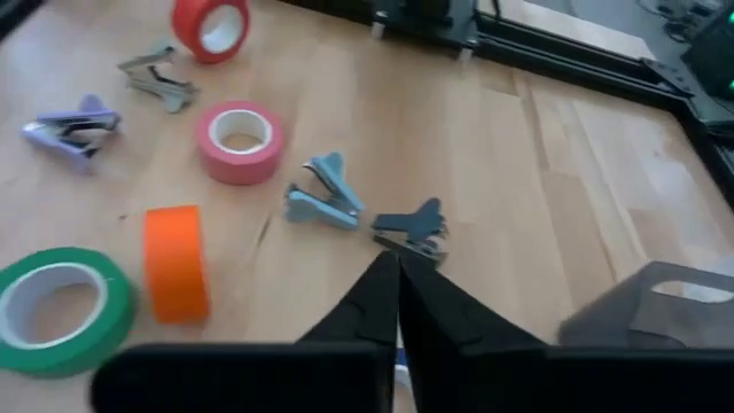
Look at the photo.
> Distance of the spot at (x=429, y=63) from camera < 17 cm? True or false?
False.
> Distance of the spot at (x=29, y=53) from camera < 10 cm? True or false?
False.
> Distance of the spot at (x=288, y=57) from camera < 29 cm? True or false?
False.
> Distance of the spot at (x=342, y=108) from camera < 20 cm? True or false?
False.
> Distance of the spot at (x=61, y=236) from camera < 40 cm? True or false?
True.
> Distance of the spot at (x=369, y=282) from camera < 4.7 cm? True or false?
False.
